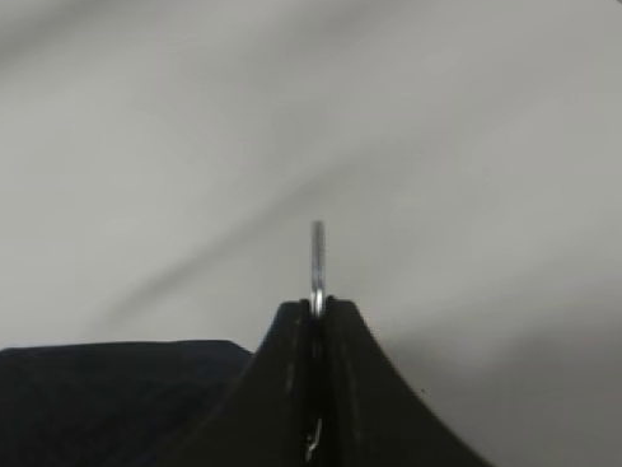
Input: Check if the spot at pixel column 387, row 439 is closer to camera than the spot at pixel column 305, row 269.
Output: Yep
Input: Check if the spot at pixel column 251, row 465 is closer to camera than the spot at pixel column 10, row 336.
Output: Yep
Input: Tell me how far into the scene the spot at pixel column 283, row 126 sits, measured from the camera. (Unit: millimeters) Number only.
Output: 339
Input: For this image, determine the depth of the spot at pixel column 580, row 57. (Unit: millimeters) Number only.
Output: 313
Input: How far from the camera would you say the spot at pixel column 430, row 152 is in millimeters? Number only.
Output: 310
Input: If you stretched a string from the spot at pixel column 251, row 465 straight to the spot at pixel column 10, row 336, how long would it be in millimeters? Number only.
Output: 292
